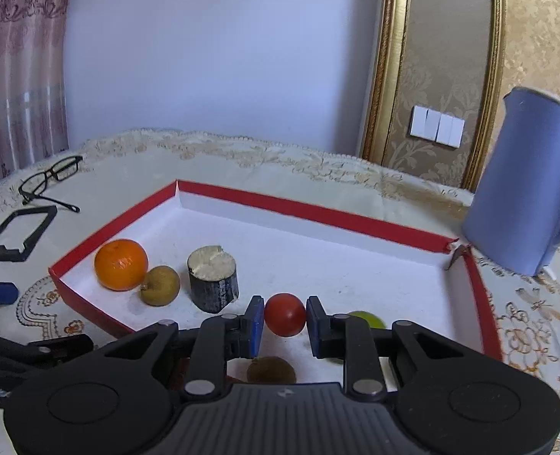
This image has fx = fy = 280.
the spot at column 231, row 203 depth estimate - 29.8 cm
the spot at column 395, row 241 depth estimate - 26.2 cm
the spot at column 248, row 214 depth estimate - 29.6 cm
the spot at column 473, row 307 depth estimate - 18.5 cm
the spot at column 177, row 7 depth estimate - 71.5 cm
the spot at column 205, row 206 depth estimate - 30.7 cm
